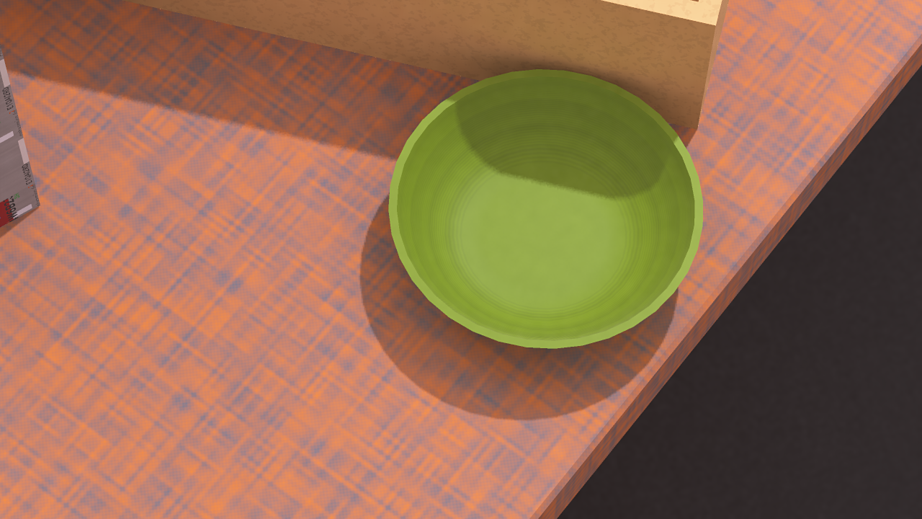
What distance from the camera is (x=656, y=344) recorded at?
3.446 ft

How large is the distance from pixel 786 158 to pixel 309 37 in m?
0.186

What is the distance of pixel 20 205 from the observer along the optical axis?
106.3cm

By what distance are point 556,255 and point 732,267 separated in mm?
65

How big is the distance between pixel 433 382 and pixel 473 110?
10.3 cm

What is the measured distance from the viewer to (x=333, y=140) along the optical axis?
42.77 inches

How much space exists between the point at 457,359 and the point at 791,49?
0.182 metres

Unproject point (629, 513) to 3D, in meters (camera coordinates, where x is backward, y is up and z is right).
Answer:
(-1.837, -0.160, 0.106)

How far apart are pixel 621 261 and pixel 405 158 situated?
8.7 cm

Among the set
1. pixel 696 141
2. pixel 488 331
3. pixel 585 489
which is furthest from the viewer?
pixel 585 489

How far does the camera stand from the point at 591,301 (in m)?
1.052

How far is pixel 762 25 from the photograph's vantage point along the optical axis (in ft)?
3.646

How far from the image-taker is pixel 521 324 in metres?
1.042

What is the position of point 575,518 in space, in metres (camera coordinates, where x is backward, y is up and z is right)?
(-1.835, -0.163, 0.073)

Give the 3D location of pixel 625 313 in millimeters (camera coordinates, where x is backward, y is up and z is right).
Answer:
(-1038, -19, 59)

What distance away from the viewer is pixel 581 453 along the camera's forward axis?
1.031 m

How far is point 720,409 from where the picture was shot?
1870 mm

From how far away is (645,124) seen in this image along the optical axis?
1.065m

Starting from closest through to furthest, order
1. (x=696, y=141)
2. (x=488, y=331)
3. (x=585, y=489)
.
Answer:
(x=488, y=331), (x=696, y=141), (x=585, y=489)

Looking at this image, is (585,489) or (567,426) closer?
(567,426)

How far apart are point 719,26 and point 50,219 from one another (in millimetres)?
256

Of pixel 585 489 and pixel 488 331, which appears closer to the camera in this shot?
pixel 488 331
